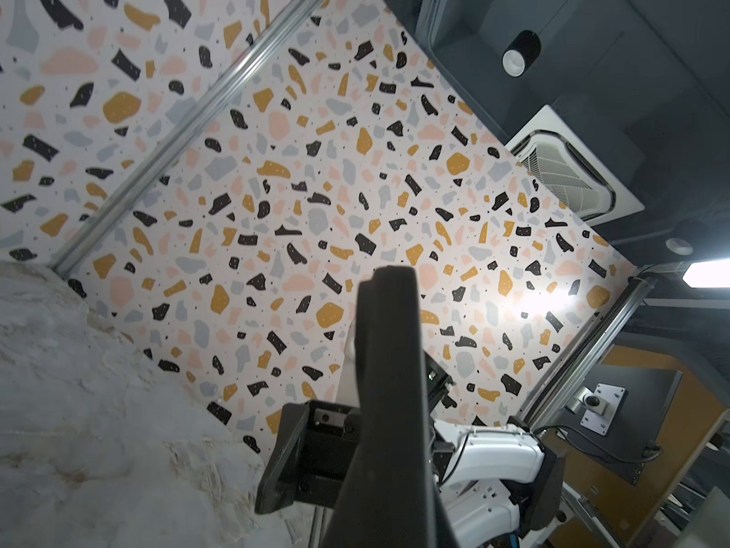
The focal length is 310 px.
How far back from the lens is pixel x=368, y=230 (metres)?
0.779 m
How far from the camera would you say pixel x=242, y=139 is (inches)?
29.8 in
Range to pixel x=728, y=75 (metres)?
1.800 m
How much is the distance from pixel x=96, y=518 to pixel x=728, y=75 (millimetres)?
3236 mm
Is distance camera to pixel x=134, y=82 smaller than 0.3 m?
No
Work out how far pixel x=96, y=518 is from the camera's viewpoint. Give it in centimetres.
35.4 cm
